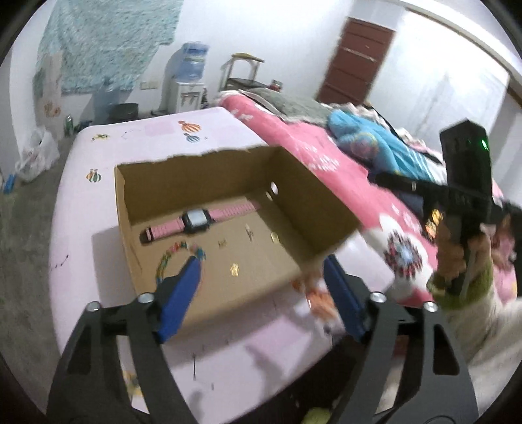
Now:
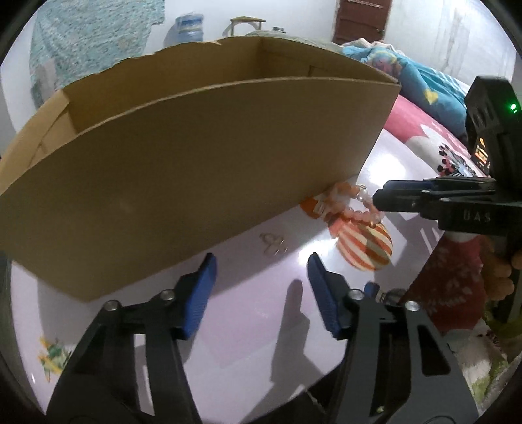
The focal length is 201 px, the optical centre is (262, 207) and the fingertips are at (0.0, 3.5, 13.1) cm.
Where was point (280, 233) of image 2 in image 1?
[279, 299]
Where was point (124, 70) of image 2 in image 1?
[174, 165]
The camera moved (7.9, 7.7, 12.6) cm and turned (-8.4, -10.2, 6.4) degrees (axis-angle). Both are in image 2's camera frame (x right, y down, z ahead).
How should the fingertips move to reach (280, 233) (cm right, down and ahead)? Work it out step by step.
In image 1: (279, 299)
Lens distortion: too large to triangulate
Depth ≈ 15.6 cm
Right of the camera = (x - centre x) × depth / focal length = (280 - 262) × 15.6 / 201 = 1.4 cm
Down from the camera = (y - centre y) × depth / focal length = (233 - 207) × 15.6 / 201 = 2.0 cm
From the fingertips = (right, down, depth) - fingertips = (1.4, 2.0, 15.6) - (0.0, 3.5, 13.1) = (1.4, -1.5, 2.5) cm
Would closing now pinch that exact spot? no
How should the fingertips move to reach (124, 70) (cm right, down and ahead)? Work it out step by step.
In image 1: (174, 165)
Lens distortion: too large to triangulate
Depth ≈ 15.7 cm
Right of the camera ≈ -16.9 cm
Down from the camera ≈ -16.8 cm
From the fingertips = (right, down, depth) - fingertips = (-16.9, -16.8, 15.7) - (0.0, 3.5, 13.1) = (-16.9, -20.3, 2.6) cm
Would closing now pinch that exact spot? no
